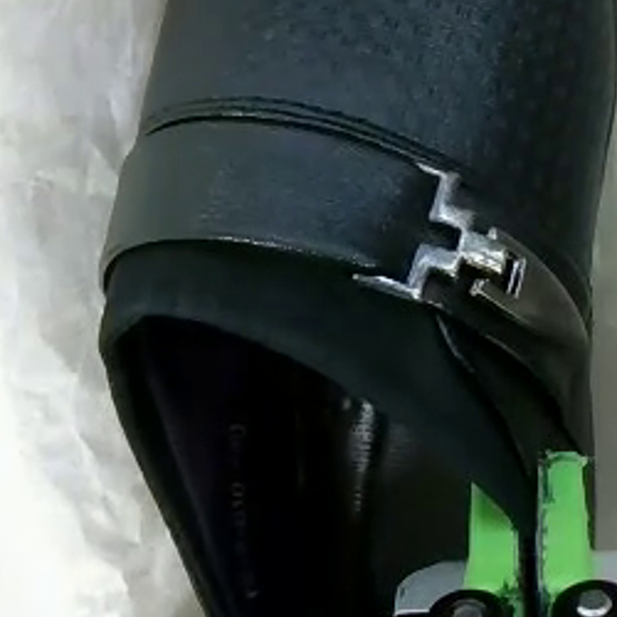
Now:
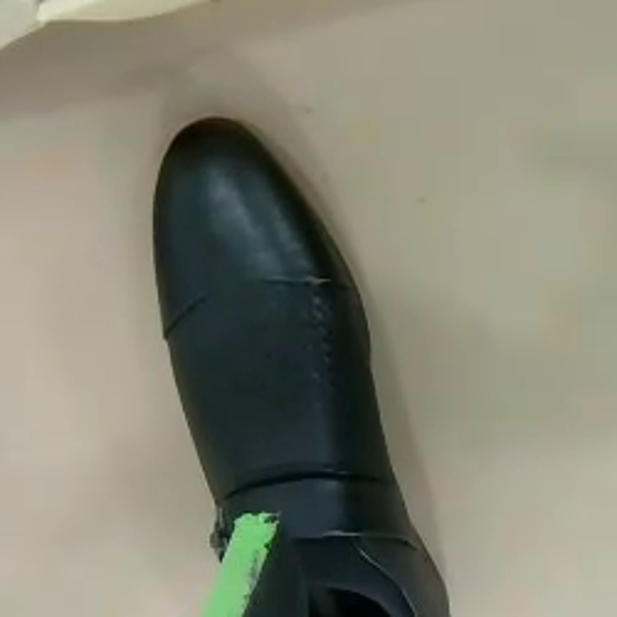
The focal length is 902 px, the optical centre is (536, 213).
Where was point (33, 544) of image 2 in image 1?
out of view
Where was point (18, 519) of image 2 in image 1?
out of view
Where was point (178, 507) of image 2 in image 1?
out of view
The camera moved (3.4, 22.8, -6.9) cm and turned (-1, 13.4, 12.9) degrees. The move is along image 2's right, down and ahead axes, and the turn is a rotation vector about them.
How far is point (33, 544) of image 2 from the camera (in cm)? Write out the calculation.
Same point in image 1: out of view, so can't triangulate
Depth by eye: about 40.2 cm
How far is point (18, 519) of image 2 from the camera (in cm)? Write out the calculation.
Same point in image 1: out of view, so can't triangulate
Depth by eye: about 39.9 cm
